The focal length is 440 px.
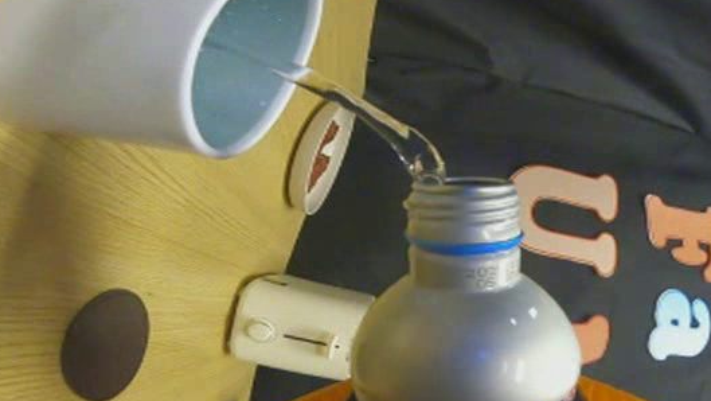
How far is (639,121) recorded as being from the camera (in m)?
1.012

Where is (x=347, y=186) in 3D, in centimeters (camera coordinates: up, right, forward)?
(3.5, -1.9, 96.2)

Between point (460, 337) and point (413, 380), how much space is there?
0.055 ft

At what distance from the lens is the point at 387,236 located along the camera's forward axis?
0.926m

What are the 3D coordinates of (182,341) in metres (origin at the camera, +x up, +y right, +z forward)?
(-0.150, -0.176, 0.388)

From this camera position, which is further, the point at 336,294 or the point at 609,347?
the point at 609,347

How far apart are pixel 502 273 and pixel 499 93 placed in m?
1.051

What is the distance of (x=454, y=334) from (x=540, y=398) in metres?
0.029

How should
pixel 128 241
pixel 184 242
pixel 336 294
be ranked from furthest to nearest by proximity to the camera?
pixel 336 294 > pixel 184 242 > pixel 128 241

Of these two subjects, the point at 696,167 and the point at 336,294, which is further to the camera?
the point at 696,167

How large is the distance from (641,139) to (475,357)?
1199 mm

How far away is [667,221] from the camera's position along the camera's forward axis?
36.64 inches

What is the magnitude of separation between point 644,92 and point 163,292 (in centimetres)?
111.7

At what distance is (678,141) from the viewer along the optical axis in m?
0.994

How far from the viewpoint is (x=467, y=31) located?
88.5cm

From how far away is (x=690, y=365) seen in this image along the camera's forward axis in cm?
77.6

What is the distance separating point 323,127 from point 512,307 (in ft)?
1.629

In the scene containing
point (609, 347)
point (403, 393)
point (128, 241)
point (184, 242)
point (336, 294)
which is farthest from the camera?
point (609, 347)

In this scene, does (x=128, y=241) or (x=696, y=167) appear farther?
(x=696, y=167)

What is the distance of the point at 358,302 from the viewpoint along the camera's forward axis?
0.580 m

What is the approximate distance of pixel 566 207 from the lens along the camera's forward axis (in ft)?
3.151

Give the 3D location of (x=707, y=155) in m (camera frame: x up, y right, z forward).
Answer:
(0.175, 1.017, 0.987)

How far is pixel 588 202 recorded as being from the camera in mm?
962
